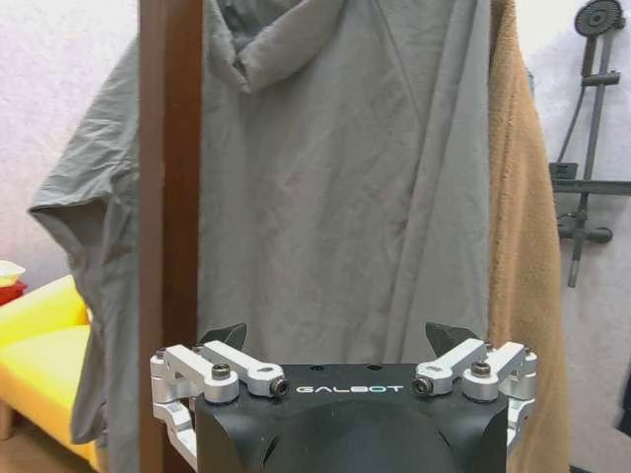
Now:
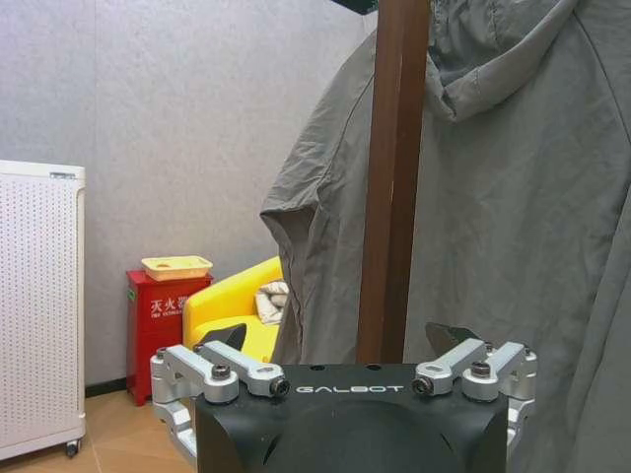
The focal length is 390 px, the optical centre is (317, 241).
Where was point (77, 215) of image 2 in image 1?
out of view
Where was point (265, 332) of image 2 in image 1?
hidden
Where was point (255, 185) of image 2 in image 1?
hidden
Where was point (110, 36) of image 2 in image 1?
out of view
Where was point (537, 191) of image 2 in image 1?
[338, 174]
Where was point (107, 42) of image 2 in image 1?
out of view
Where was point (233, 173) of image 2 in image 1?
[50, 159]
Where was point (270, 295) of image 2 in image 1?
hidden
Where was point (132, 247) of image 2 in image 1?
out of view
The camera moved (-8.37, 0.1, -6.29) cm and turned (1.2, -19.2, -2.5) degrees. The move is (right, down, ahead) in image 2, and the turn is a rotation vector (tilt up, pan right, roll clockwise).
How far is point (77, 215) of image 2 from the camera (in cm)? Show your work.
Match in image 1: out of view, so can't triangulate
Depth ~ 126.4 cm
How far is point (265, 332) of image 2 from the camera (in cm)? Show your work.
Match in image 1: hidden, so can't triangulate
Depth ~ 165.6 cm
